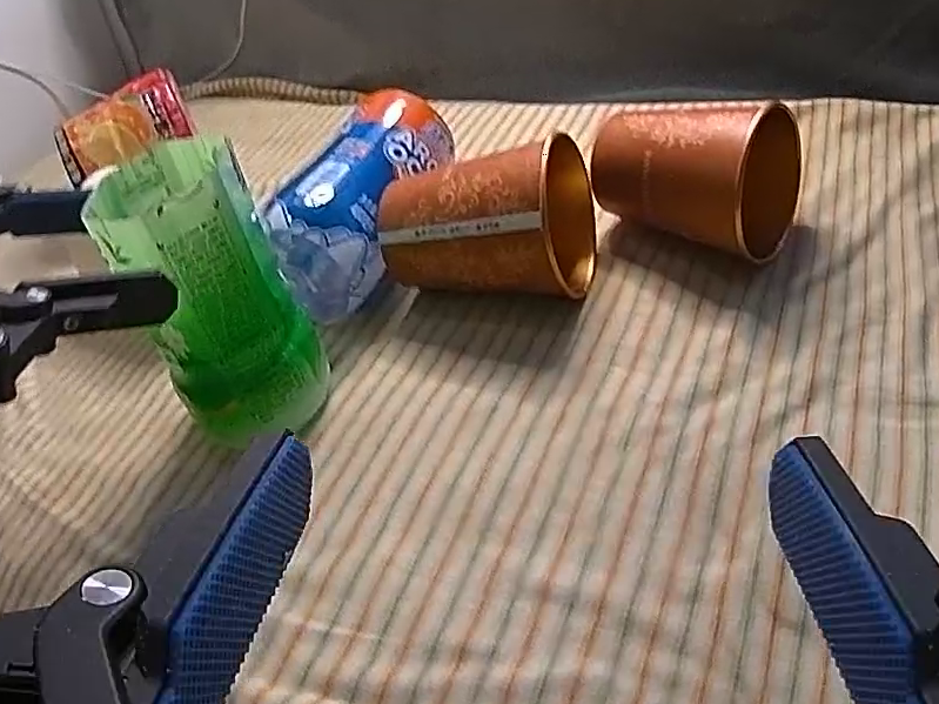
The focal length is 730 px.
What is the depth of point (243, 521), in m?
0.088
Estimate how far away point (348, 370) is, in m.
0.312
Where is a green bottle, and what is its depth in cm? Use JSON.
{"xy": [246, 355], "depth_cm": 25.6}
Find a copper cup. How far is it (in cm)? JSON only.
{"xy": [507, 218], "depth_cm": 29.4}
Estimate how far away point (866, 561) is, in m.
0.079
